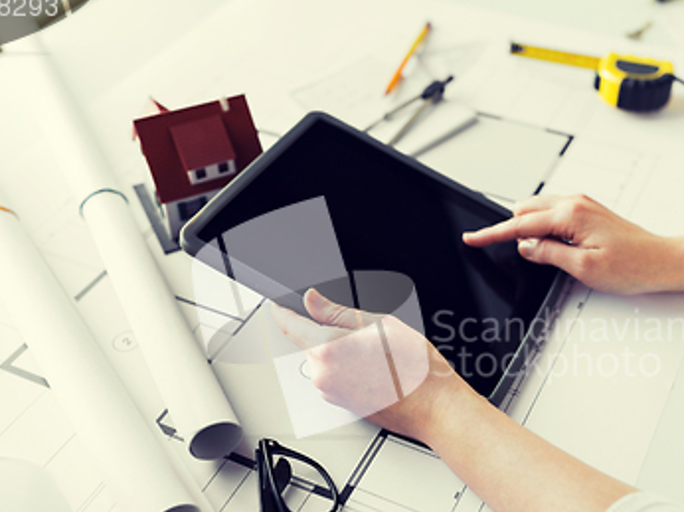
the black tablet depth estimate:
22.1 inches
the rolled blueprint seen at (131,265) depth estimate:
22.7 inches
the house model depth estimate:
23.4 inches
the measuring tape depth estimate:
29.0 inches
